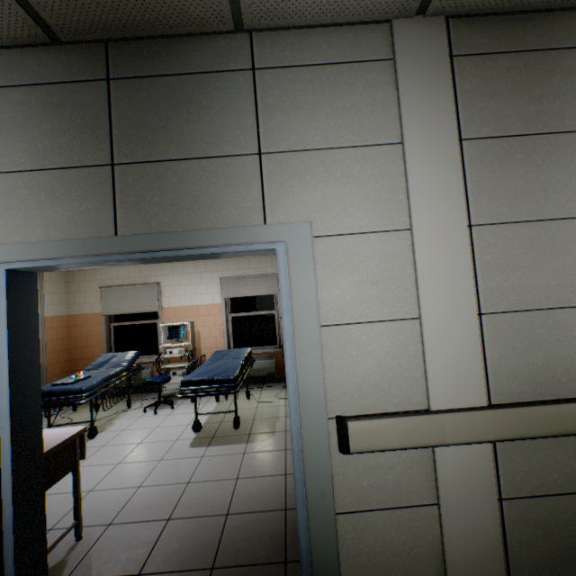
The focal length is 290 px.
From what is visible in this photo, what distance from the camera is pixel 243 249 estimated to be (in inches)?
61.8

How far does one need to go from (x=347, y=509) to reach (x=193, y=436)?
123 inches

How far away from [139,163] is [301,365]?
1.42 meters

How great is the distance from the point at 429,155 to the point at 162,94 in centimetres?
152

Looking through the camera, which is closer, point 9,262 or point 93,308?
point 9,262

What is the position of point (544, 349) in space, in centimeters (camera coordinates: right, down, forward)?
(138, 33, 156)

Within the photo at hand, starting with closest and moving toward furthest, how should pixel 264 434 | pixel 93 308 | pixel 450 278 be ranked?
pixel 450 278, pixel 264 434, pixel 93 308

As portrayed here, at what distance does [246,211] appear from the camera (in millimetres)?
1583

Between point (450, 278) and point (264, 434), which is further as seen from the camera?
point (264, 434)

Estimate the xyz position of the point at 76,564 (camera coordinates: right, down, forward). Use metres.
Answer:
(-1.52, 1.99, 2.07)

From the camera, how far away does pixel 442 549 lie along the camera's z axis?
1495 millimetres

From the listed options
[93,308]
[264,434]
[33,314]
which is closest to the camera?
[33,314]

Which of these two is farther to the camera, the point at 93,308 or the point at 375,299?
the point at 93,308

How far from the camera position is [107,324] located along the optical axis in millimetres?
6535

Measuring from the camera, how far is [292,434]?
5.00ft

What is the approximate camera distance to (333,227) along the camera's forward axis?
1582mm

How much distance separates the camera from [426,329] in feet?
5.00

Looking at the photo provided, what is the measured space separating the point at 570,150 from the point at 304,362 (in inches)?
74.5

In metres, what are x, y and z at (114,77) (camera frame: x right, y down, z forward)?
(-0.97, -1.18, 1.62)

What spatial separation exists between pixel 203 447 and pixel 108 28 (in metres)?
4.03

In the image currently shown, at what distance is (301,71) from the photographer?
1.62 meters

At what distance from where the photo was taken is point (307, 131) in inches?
63.3

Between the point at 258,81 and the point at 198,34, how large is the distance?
0.43 meters
